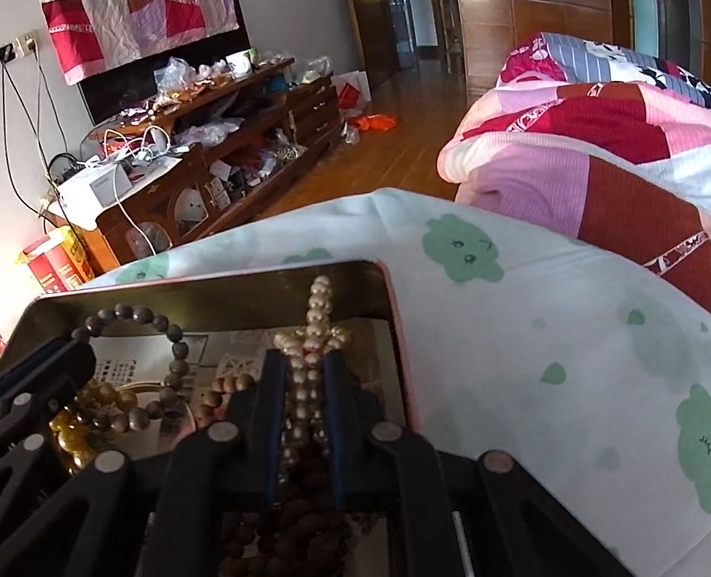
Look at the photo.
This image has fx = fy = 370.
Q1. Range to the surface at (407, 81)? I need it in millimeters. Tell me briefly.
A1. 2969 mm, roughly.

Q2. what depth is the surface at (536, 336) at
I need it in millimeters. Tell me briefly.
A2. About 167 mm.

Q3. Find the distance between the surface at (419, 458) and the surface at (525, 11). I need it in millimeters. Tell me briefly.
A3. roughly 2929 mm

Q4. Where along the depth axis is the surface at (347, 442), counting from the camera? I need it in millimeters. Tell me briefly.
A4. 77 mm from the camera.

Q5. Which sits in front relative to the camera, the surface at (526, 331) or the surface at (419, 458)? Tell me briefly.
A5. The surface at (419, 458) is in front.

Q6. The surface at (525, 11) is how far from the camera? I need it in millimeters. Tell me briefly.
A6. 1847 mm or so.

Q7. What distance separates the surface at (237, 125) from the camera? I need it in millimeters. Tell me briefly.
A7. Close to 1245 mm.

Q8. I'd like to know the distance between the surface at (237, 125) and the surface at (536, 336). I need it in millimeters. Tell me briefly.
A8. Roughly 1361 mm.

